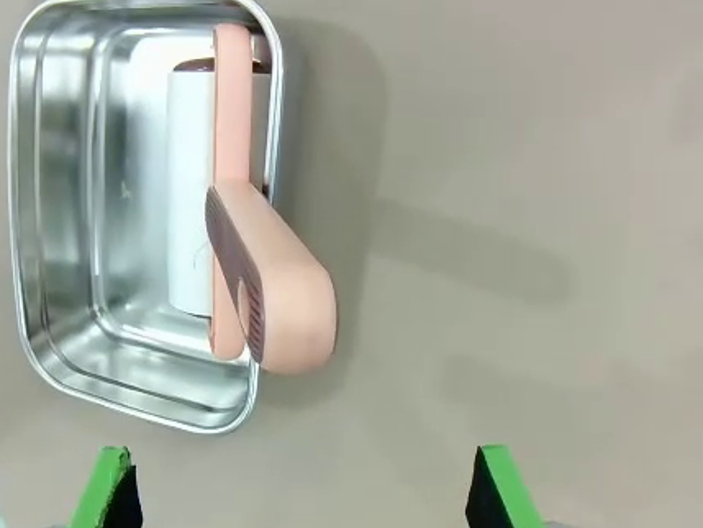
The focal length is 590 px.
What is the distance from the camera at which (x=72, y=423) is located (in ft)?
1.117

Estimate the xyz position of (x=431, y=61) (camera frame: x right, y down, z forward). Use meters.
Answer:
(0.034, -0.084, 0.237)

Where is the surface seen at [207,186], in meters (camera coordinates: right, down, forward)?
(-0.055, -0.030, 0.222)

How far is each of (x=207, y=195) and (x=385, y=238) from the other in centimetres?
8.2

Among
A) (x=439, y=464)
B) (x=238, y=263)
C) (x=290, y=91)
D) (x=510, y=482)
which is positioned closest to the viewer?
(x=510, y=482)

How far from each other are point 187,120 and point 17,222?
9.7cm

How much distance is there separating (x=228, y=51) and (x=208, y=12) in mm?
42

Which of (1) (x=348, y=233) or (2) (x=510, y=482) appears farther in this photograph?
(1) (x=348, y=233)

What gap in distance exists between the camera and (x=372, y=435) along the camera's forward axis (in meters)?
0.291

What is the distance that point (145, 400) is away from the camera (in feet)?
0.848

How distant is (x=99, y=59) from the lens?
0.261 m

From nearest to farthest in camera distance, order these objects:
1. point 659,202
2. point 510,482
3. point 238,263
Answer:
point 510,482
point 238,263
point 659,202

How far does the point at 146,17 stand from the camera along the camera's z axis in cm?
24.1

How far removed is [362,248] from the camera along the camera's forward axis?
266 millimetres

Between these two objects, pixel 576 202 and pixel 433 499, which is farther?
pixel 433 499

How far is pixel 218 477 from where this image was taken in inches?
12.69

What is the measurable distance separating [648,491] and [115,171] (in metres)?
0.317

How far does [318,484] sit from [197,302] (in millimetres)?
133

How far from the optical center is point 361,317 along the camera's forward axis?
27.5 centimetres

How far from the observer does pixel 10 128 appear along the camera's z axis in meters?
0.225

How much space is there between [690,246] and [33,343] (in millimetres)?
306

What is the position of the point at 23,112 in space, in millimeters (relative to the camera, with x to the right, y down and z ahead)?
(-143, -70, 230)

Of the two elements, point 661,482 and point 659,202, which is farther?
point 661,482
